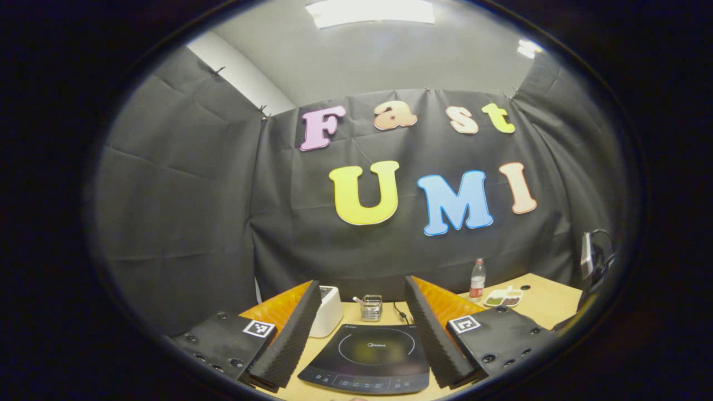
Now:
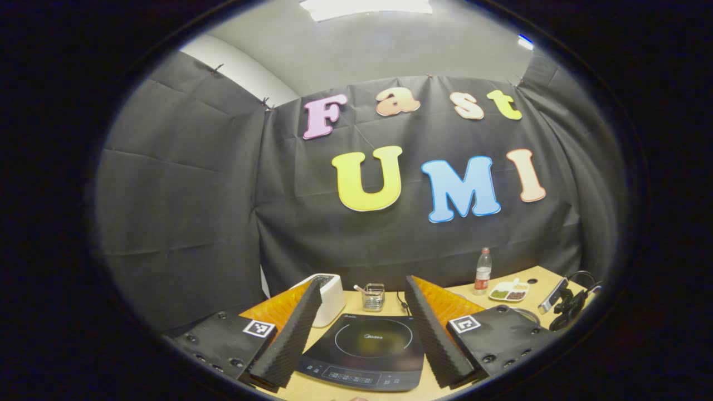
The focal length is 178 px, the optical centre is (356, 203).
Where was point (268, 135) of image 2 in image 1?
[265, 144]
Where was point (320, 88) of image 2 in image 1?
[318, 99]
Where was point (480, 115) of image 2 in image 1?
[474, 129]
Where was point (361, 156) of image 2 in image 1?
[358, 170]
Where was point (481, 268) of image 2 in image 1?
[475, 277]
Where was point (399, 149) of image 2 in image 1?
[395, 164]
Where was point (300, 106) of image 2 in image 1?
[297, 116]
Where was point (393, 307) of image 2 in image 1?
[391, 317]
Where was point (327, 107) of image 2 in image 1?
[325, 118]
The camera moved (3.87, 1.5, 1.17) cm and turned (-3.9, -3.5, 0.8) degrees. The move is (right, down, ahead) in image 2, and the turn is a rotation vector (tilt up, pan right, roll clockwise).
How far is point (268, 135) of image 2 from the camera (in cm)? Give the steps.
In image 1: (265, 144)
Lens distortion: too large to triangulate
Depth ≈ 111.4 cm
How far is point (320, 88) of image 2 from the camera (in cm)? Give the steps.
In image 1: (318, 99)
Lens distortion: too large to triangulate
Depth ≈ 245.9 cm
